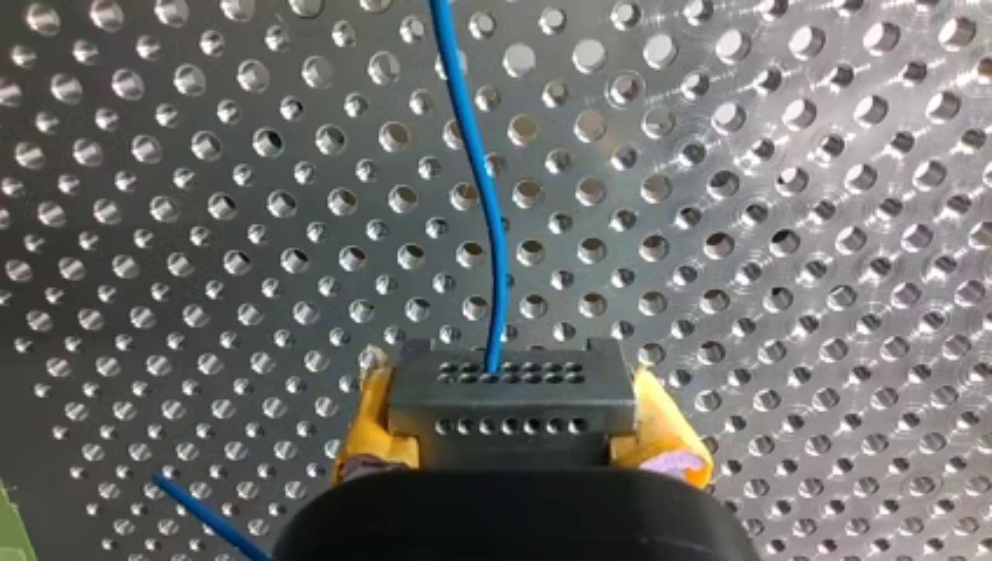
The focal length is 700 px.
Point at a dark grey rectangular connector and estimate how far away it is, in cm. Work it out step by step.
Location: (532, 414)
Edges: (389, 405), (634, 402)
Size in pixels = √((634 - 389)² + (405 - 402)²) = 245 px
Actual size ≈ 4.2 cm
Distance = focal length · actual size / size in pixels = 700 · 4.2 / 245 = 12.0 cm
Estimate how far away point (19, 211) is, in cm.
23.8
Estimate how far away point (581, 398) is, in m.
0.12
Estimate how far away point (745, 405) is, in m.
0.25
